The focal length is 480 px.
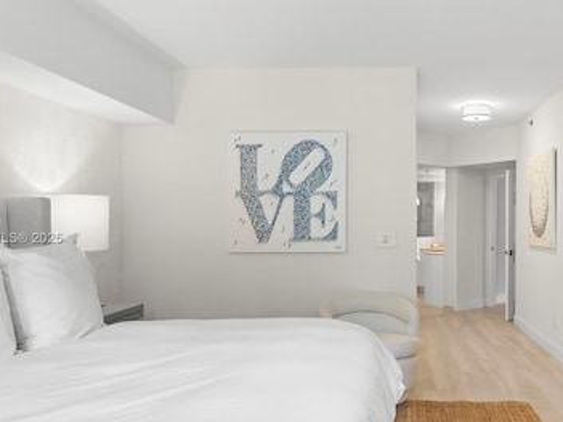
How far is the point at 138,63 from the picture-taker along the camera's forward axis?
3893 millimetres

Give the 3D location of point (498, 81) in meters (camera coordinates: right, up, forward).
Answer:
(2.00, 1.20, 4.17)

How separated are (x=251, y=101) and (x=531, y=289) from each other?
149 inches

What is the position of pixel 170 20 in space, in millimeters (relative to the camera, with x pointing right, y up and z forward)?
(-678, 1229, 3359)

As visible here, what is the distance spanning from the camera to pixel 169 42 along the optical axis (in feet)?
12.3

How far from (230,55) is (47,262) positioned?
217 cm

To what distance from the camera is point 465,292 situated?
694 cm

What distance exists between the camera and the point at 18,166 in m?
3.33

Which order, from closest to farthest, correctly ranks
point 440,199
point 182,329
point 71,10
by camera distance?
point 182,329 < point 71,10 < point 440,199

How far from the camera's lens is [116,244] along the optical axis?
4425 mm

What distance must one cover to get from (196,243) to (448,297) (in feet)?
14.6

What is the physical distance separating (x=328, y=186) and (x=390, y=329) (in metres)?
1.31

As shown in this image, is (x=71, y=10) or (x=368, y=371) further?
(x=71, y=10)

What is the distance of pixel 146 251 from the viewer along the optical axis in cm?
442

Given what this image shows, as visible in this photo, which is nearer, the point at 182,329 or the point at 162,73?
the point at 182,329

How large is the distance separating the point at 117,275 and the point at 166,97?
157 cm

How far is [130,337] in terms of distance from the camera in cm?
236

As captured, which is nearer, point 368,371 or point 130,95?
point 368,371

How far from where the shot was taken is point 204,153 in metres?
4.33

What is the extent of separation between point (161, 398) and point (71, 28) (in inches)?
99.1

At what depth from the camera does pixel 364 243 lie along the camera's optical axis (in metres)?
3.98

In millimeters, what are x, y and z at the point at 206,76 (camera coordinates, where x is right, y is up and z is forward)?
(-600, 1141, 4339)

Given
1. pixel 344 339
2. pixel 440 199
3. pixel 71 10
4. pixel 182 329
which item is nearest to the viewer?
pixel 344 339
